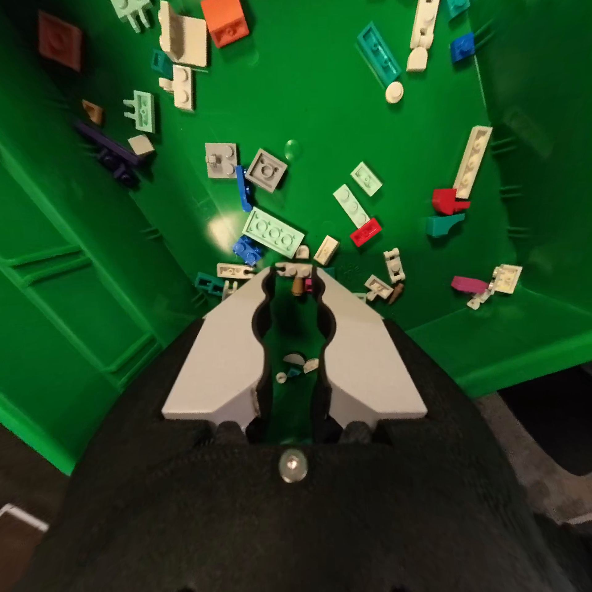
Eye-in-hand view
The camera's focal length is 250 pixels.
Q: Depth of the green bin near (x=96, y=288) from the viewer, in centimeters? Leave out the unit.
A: 10.3
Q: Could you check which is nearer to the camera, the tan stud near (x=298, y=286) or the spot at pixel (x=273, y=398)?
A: tan stud near (x=298, y=286)
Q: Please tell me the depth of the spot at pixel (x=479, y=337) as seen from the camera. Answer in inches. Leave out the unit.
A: 5.5
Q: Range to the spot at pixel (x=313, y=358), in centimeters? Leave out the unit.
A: 17.8
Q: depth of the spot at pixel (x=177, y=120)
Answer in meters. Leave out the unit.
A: 0.126
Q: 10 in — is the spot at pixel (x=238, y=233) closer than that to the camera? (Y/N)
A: Y
